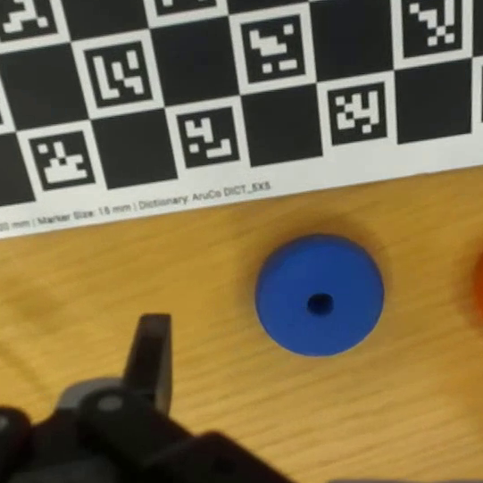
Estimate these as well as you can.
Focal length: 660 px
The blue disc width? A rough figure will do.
37 millimetres

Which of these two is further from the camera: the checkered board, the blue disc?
the blue disc

